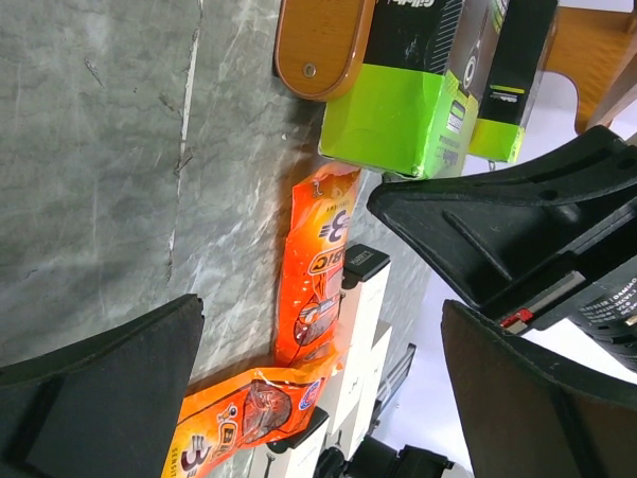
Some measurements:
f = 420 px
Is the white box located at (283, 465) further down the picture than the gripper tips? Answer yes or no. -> Yes.
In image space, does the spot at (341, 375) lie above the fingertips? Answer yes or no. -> No.
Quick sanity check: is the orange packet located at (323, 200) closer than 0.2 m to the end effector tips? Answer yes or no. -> Yes.
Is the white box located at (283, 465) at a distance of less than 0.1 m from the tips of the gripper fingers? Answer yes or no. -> No.
